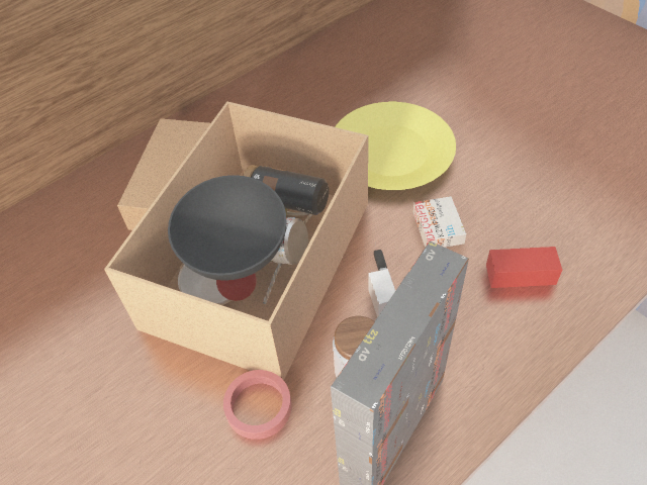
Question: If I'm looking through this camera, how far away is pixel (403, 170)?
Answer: approx. 124.1 centimetres

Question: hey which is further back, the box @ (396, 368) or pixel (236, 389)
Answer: pixel (236, 389)

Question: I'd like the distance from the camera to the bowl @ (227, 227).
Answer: approx. 103.6 centimetres

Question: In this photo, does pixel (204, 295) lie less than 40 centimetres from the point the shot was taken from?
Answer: no

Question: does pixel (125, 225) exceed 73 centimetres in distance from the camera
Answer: yes

